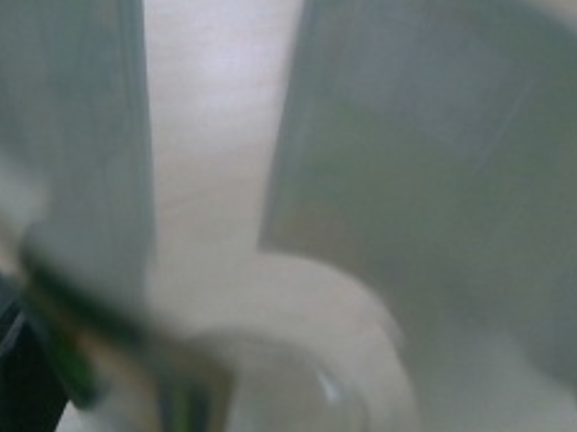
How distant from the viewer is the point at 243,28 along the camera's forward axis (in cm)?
23.0

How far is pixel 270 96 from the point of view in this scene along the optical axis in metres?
0.206

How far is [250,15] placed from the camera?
23.6 cm

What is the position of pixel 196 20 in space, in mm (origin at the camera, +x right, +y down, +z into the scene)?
(-40, -85, 228)

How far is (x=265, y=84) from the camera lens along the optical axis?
20.9 cm

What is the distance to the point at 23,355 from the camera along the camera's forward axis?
6.5 cm

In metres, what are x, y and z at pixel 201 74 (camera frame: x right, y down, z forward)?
(-0.034, -0.055, 0.206)

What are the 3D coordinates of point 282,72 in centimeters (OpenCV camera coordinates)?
(-0.3, -5.8, 21.6)

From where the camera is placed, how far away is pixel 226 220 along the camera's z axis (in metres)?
0.171

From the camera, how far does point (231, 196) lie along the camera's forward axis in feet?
0.577

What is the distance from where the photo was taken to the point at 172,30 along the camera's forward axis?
0.220 metres

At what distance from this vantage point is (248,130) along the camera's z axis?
193 millimetres
